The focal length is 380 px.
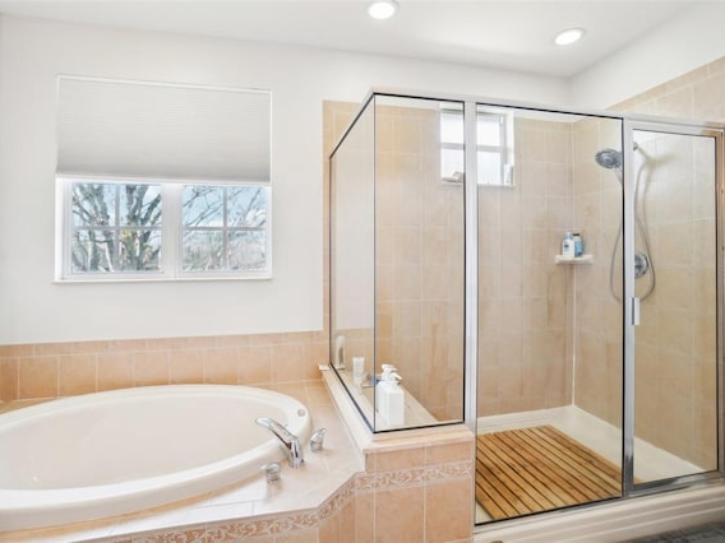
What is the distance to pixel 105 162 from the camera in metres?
2.13

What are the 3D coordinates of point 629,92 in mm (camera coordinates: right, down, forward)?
(1643, -1103, 2367)

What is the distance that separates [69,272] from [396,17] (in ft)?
7.60

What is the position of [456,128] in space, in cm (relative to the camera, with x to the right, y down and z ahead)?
(38, -58, 156)

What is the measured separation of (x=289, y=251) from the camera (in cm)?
236

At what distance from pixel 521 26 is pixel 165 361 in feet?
9.21

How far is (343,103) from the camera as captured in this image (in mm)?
2423

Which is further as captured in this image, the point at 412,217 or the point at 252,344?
the point at 252,344

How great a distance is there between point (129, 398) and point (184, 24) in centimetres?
207

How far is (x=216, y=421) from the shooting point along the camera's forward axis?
6.68ft

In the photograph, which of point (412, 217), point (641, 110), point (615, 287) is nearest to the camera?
point (412, 217)

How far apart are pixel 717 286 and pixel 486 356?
1.26 metres

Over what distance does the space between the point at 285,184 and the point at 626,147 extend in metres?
1.80

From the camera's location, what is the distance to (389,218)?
5.22 feet

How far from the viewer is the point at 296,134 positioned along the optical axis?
236 centimetres

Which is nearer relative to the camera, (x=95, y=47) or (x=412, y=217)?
(x=412, y=217)

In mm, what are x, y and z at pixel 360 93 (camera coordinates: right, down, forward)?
(-14, -1140, 2453)

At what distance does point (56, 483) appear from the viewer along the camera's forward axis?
5.69 feet

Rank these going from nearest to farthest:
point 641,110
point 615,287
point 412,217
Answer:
point 412,217, point 615,287, point 641,110

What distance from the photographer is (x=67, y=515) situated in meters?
1.15

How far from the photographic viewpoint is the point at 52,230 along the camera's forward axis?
2.10 meters

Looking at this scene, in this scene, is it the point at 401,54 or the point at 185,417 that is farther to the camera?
the point at 401,54

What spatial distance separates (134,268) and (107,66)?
3.74ft
